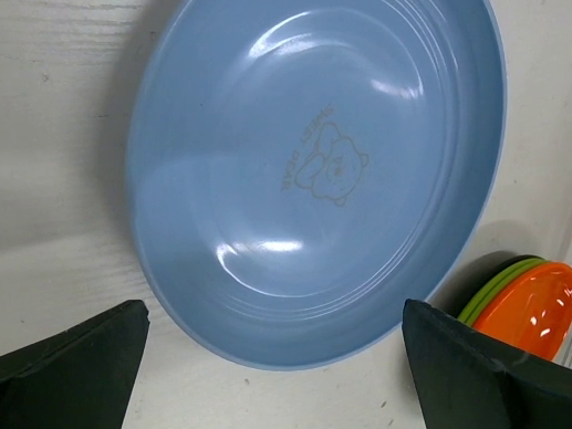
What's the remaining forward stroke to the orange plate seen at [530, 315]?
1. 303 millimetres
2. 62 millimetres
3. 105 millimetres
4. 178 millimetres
3
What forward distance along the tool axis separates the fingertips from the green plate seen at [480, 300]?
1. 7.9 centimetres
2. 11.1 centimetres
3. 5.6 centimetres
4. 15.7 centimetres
1
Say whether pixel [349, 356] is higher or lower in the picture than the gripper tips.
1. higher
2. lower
2
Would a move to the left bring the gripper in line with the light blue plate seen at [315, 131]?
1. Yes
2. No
2
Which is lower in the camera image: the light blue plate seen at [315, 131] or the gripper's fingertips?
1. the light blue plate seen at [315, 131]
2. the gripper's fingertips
2
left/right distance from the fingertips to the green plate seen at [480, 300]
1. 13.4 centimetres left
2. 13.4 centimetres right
2
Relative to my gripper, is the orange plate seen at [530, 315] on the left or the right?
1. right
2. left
1
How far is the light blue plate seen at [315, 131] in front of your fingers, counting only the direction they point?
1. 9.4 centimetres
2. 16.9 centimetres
1
